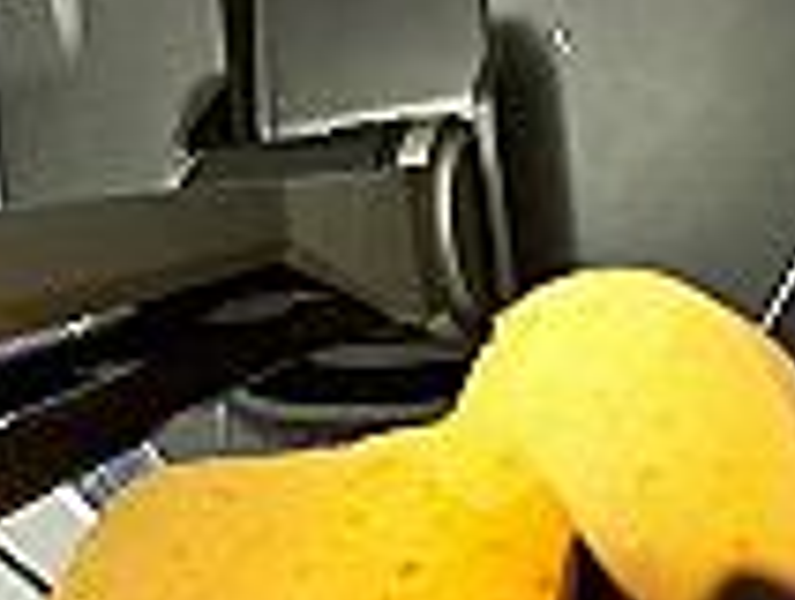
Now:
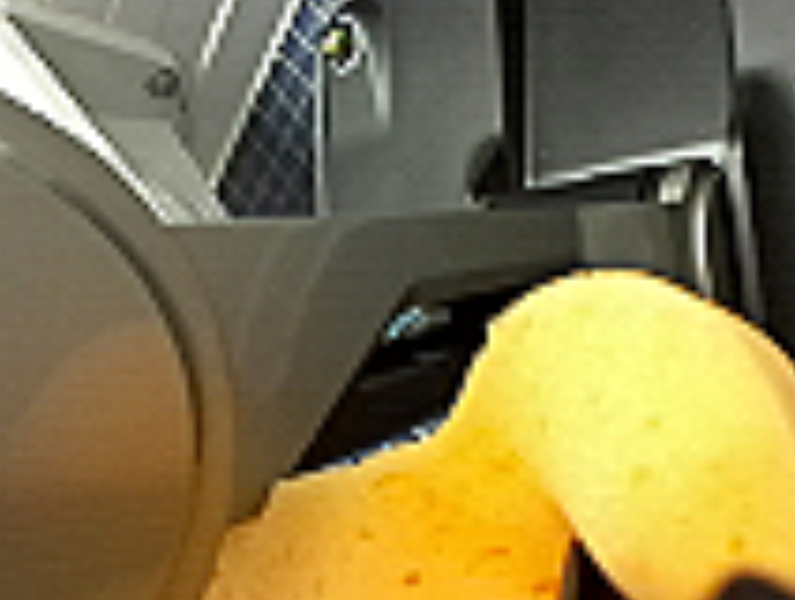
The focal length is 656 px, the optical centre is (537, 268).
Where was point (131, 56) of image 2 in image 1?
out of view
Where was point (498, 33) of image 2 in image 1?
out of view
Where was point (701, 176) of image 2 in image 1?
[446, 135]
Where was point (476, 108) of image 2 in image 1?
[192, 42]
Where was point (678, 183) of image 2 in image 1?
[423, 142]
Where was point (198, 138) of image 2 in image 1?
out of view
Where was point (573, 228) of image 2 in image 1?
[267, 203]
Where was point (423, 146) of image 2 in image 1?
[126, 84]
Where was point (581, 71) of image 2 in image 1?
[322, 4]
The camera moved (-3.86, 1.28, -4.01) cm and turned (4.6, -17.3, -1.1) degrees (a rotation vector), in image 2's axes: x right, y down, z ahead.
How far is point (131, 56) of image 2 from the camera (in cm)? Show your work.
Same point in image 1: out of view, so can't triangulate
Depth ≈ 92.5 cm
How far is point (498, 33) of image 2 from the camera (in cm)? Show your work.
Same point in image 1: out of view, so can't triangulate
Depth ≈ 54.8 cm
